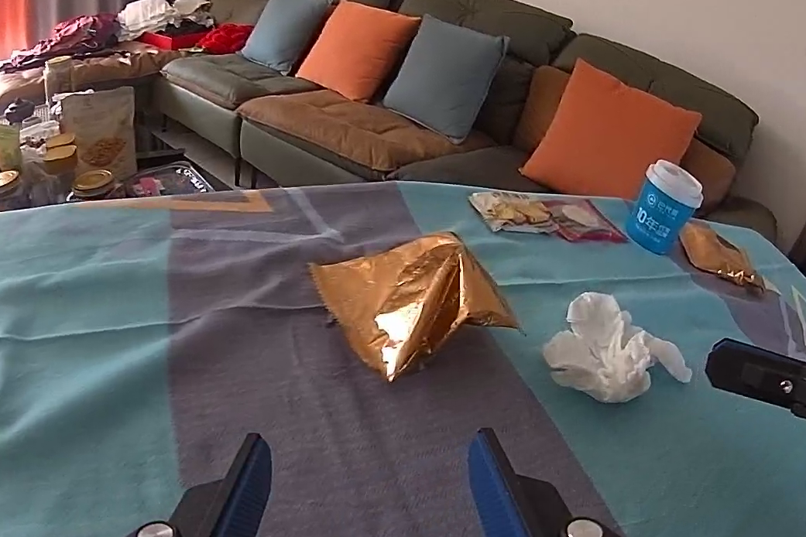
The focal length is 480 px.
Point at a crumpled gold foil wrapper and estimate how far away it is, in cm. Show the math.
Position in the image: (416, 299)
Endpoints: (342, 327), (481, 266)
Size in pixels = √((481 - 342)² + (327 - 266)²) = 152 px
True size ≈ 7.3 cm
Depth = focal length × true size / size in pixels = 480 × 7.3 / 152 = 23.1 cm
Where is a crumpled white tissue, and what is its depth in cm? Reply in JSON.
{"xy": [608, 355], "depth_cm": 23.4}
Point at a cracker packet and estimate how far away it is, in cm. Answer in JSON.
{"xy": [508, 212], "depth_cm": 35.3}
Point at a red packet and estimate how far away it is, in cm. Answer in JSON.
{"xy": [585, 224], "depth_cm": 37.7}
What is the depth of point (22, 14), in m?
1.99
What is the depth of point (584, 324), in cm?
25.4
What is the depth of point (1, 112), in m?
1.40
